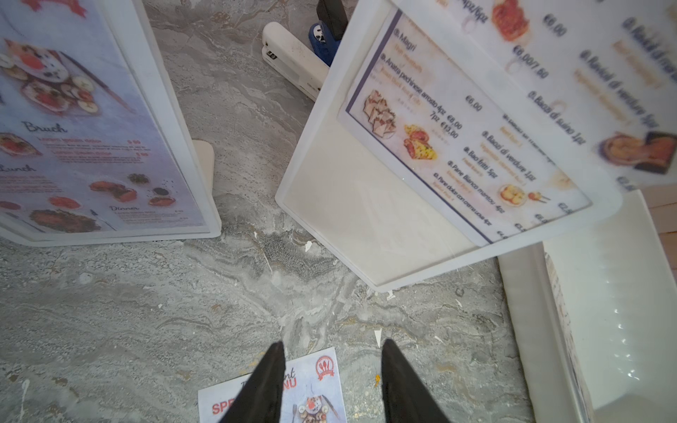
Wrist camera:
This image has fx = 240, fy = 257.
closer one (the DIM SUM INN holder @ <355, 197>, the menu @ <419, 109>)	The menu
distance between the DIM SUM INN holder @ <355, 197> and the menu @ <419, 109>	85 mm
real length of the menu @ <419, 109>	134 mm
